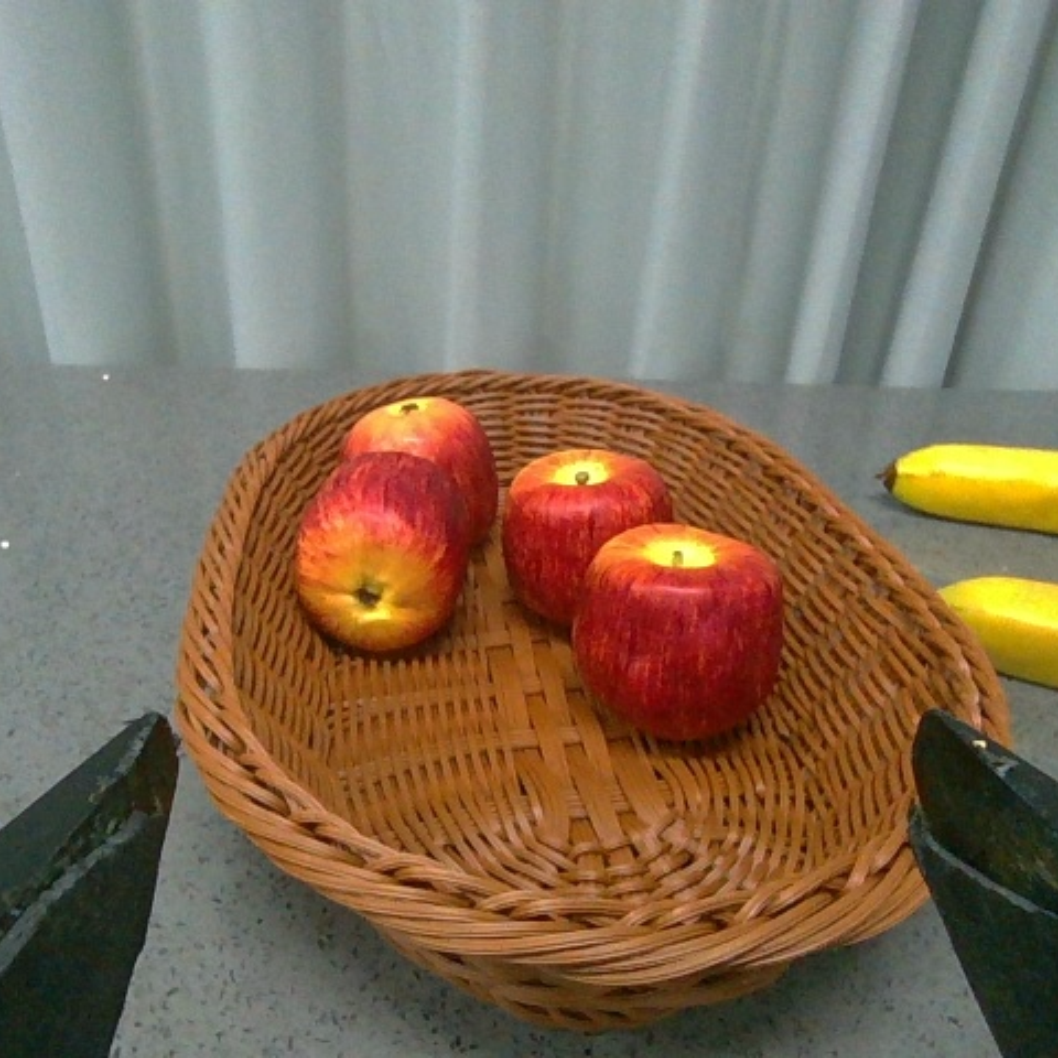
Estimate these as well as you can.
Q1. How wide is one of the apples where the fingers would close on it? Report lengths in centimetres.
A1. ~6.7 centimeters

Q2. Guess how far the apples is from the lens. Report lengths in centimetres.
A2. ~27.1 centimeters

